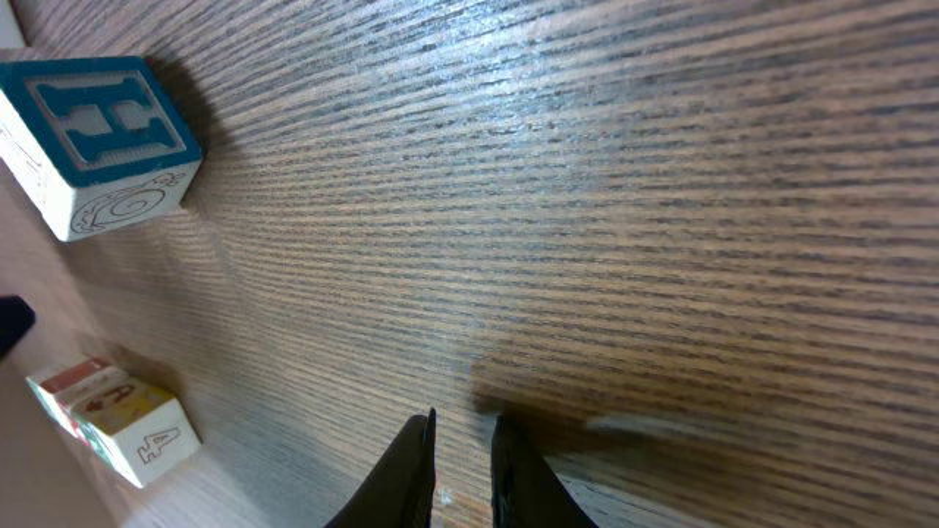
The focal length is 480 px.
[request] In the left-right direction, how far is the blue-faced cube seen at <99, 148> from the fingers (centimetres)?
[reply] Measured left/right from the fingertips, the blue-faced cube seen at <99, 148> sits 8.0 centimetres to the left.
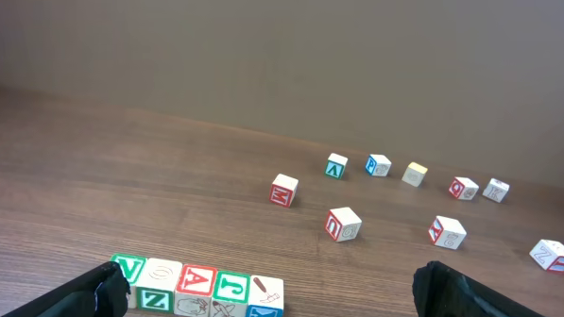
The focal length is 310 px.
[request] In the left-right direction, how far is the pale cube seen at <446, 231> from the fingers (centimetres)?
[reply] Measured left/right from the fingertips, the pale cube seen at <446, 231> sits 22.0 centimetres to the right.
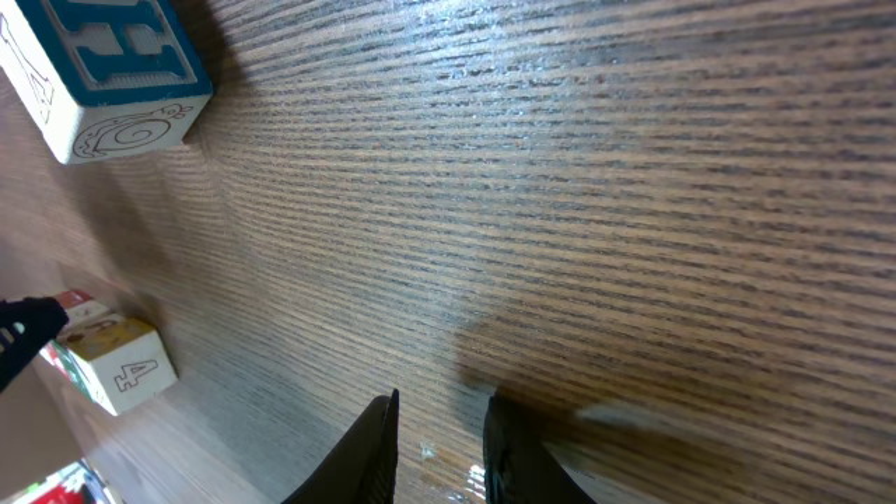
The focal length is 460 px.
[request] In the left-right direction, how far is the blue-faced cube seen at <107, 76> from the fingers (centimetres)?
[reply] Measured left/right from the fingertips, the blue-faced cube seen at <107, 76> sits 7.1 centimetres to the left.
